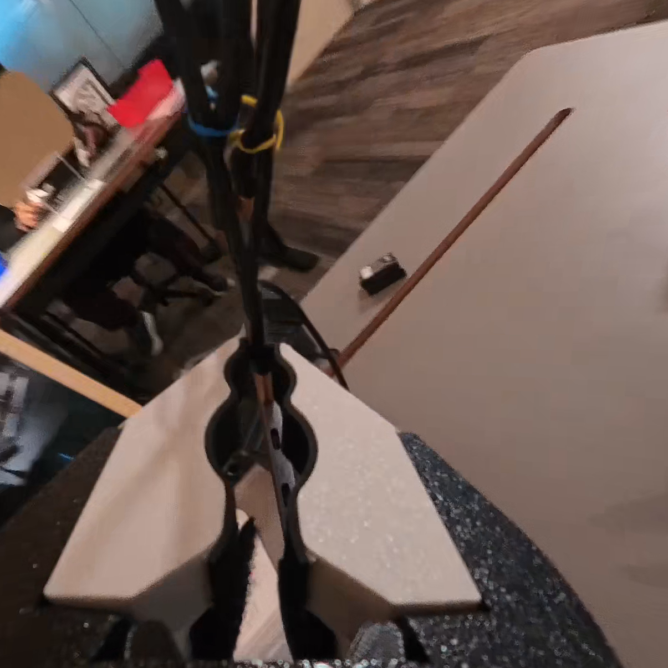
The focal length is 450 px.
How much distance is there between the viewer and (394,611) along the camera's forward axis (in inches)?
2.37

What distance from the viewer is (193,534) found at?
66 millimetres

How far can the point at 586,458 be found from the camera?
39.8cm

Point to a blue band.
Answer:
[210,131]

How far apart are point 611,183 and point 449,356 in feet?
0.87

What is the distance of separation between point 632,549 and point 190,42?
1.337 ft

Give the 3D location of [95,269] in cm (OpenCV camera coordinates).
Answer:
(-99.3, -25.3, 174.7)

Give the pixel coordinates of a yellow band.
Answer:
(261, 134)

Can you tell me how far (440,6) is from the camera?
3.31 meters

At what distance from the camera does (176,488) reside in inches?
2.92

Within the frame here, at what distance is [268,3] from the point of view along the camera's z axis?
0.261 feet

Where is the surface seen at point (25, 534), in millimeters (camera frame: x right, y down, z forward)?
(-50, 33, 61)

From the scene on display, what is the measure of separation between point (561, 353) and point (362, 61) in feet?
11.70

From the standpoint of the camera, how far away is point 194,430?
0.09m

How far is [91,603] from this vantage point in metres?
0.05
